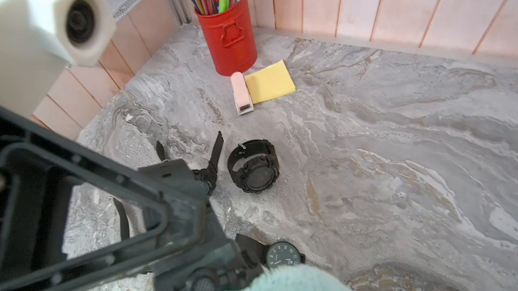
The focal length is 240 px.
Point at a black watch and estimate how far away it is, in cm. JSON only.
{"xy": [255, 176], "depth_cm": 31.7}
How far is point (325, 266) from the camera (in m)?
0.271
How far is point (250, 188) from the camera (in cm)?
32.4
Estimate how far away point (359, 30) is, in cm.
44.2
